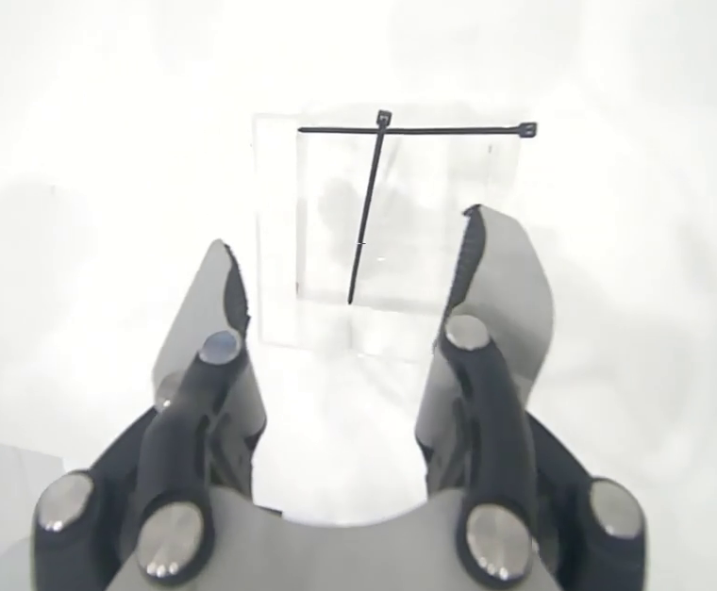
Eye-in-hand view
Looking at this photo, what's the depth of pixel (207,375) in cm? 7.4
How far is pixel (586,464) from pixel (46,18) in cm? 33.4
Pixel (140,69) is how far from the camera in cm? 18.5
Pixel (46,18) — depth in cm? 18.3
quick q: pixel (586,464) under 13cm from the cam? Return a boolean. false
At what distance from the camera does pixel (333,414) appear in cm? 23.3
